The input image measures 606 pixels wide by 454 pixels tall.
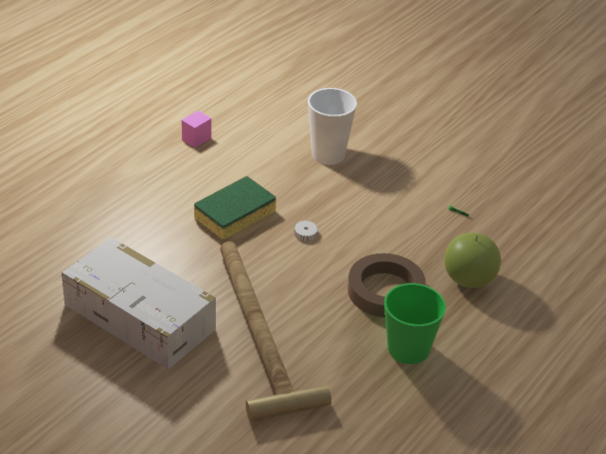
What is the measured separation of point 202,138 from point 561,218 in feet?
1.956

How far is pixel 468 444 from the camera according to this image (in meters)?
1.681

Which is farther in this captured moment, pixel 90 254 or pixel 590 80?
pixel 590 80

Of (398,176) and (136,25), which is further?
(136,25)

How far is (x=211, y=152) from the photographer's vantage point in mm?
2129

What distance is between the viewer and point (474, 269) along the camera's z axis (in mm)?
1859

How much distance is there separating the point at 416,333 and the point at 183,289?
32.6 cm

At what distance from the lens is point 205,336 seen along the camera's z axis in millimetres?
1802

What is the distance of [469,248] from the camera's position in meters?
1.864

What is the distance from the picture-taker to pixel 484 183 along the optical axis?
2.100 m

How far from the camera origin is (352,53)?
237.8cm

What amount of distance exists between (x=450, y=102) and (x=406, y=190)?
10.56 inches

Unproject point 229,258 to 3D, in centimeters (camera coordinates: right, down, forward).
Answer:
(-10.8, 4.6, 189.8)

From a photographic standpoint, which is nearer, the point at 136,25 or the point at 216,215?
the point at 216,215

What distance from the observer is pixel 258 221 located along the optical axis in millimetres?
2001

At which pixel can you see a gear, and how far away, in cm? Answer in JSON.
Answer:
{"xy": [306, 231], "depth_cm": 197.2}

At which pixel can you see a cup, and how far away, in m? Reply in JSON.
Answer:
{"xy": [330, 124], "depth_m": 2.054}

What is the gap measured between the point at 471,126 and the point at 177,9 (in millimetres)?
628

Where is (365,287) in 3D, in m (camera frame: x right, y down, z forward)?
(0.089, 0.087, 1.864)
